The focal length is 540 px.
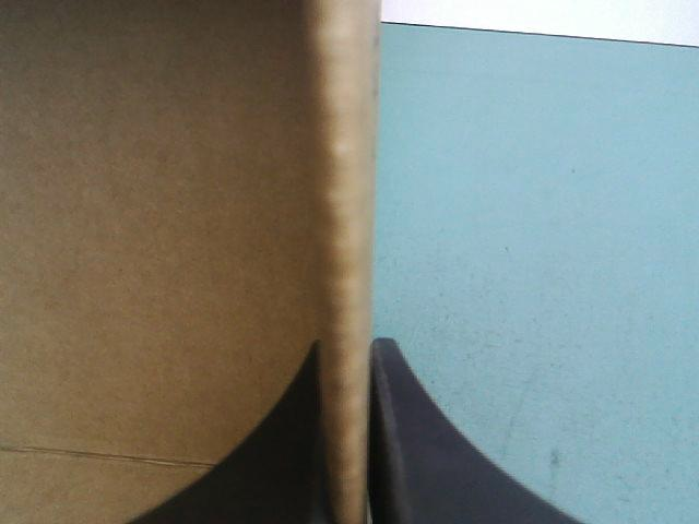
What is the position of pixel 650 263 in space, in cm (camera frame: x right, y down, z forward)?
(22.1, 2.0, 39.8)

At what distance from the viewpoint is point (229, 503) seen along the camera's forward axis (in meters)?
0.06

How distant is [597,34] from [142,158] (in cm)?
46.2

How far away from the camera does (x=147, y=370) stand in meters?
0.18

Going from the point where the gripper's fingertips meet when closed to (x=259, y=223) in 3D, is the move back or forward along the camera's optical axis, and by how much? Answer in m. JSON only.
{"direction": "forward", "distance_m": 0.040}

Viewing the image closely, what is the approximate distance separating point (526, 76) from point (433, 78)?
8.2cm

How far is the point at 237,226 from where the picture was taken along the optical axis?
0.535 feet

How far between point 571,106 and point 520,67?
0.192 ft

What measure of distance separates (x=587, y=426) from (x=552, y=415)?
0.02 m

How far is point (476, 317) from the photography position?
392mm

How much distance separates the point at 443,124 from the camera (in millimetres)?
464

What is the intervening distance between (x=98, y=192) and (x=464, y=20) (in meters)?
0.43

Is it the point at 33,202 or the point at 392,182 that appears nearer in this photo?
the point at 33,202

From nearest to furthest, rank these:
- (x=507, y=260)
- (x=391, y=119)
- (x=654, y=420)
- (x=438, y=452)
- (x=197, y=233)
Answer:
(x=438, y=452) → (x=197, y=233) → (x=654, y=420) → (x=507, y=260) → (x=391, y=119)

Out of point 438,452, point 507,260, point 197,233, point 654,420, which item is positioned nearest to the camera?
point 438,452

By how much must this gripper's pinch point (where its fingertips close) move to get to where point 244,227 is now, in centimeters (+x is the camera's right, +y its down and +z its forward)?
(-3.3, -3.5, 4.1)

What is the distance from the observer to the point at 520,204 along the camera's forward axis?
0.43 m

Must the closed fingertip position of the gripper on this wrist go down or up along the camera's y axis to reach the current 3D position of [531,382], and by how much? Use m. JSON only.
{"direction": "down", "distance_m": 0.067}

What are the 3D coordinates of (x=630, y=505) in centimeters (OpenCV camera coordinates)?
(17.4, 16.6, 33.5)

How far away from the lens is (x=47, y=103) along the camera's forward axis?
0.513 feet

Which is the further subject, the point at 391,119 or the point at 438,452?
the point at 391,119

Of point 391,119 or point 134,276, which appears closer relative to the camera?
point 134,276

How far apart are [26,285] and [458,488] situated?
159mm

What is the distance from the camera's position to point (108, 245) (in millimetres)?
167

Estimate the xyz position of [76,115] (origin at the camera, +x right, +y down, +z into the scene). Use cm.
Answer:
(-7.8, -3.5, 15.7)

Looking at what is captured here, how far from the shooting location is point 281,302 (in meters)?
0.17

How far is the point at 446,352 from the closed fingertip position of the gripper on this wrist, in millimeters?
274
